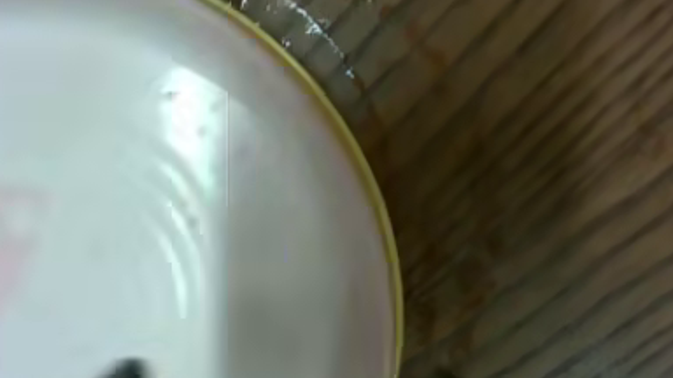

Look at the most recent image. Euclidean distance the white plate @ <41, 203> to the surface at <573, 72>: 0.15 meters
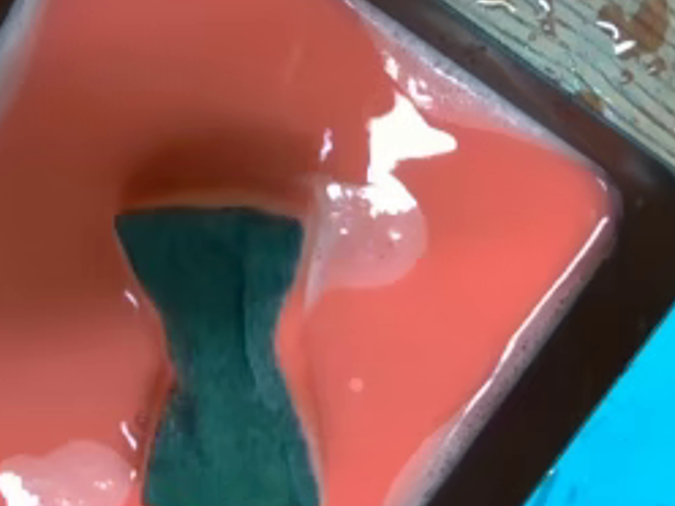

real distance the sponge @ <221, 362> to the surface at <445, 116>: 0.09 meters
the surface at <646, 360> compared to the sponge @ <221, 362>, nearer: the sponge @ <221, 362>
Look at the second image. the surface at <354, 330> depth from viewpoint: 0.26 meters
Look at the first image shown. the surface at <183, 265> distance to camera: 0.16 meters
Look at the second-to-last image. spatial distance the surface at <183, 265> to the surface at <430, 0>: 0.10 meters
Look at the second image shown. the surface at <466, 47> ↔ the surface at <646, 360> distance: 0.12 meters
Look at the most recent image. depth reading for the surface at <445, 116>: 0.25 meters
